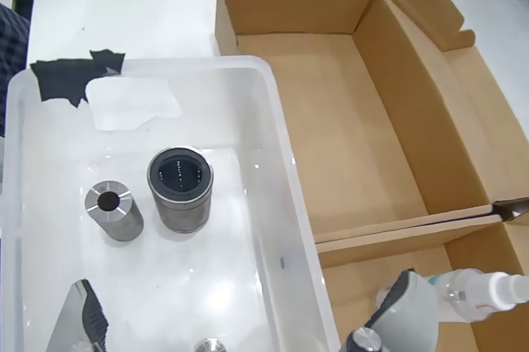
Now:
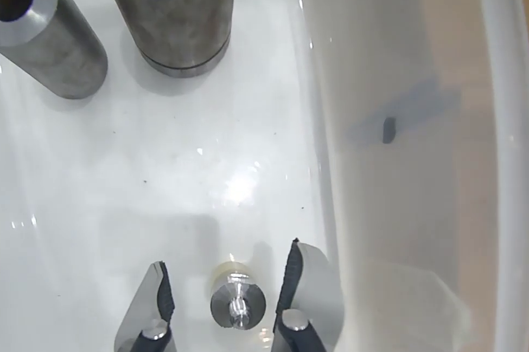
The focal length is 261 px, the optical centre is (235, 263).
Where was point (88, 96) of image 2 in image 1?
[131, 240]
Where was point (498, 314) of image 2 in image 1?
[325, 338]
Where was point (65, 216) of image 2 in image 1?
[105, 306]
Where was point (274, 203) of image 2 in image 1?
[234, 299]
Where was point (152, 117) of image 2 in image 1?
[166, 252]
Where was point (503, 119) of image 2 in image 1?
[308, 259]
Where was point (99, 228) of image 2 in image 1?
[126, 314]
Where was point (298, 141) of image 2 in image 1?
[247, 265]
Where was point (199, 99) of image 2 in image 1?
[192, 244]
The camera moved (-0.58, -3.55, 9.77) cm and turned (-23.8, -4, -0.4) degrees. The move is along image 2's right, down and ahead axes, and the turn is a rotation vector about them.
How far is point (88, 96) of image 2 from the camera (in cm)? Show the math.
Match in image 1: (131, 240)
Lens distortion: too large to triangulate
Depth by eye ≈ 13.8 cm
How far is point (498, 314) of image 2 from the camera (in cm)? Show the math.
Match in image 1: (325, 338)
Lens distortion: too large to triangulate
Depth by eye ≈ 6.8 cm
